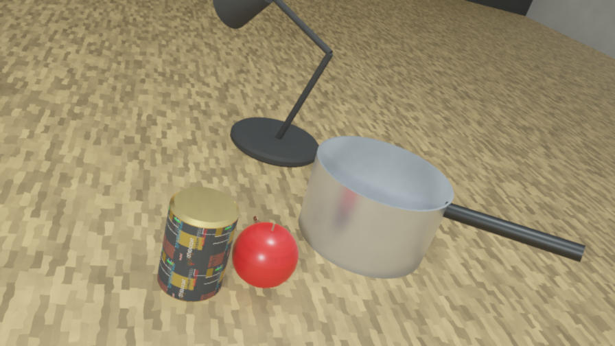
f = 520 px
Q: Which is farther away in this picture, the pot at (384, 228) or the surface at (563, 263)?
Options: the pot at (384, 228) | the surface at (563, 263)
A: the surface at (563, 263)
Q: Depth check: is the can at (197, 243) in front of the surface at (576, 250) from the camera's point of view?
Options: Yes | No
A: Yes
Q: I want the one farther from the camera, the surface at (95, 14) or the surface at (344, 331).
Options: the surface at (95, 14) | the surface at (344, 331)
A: the surface at (95, 14)
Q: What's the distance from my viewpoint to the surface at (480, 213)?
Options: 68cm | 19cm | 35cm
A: 68cm
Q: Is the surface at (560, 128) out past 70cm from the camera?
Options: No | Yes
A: Yes
